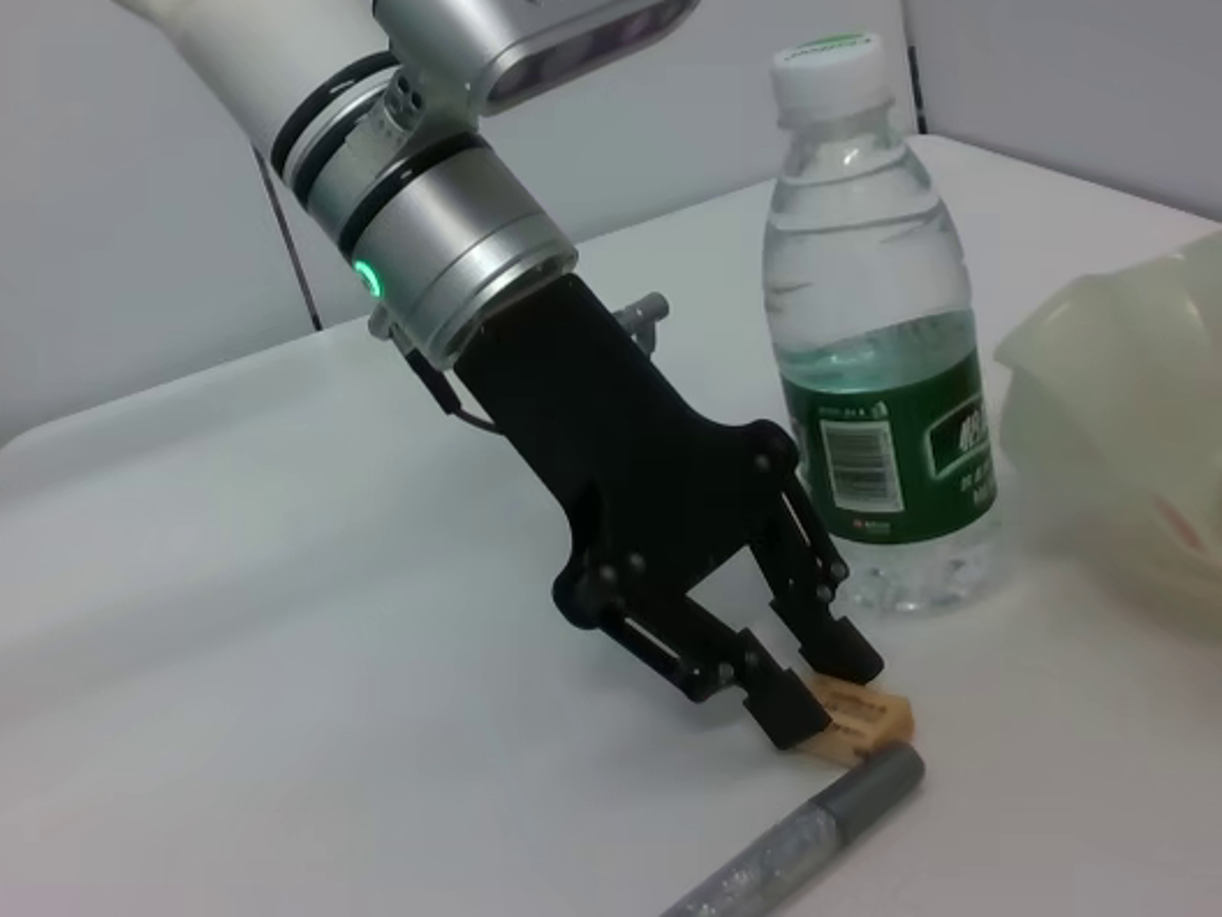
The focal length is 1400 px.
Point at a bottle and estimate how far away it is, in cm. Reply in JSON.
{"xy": [869, 313], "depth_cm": 40.7}
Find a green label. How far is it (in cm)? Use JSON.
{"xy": [901, 471], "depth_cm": 42.1}
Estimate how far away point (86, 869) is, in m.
0.437
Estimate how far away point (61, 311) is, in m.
0.819
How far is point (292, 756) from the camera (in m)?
0.464
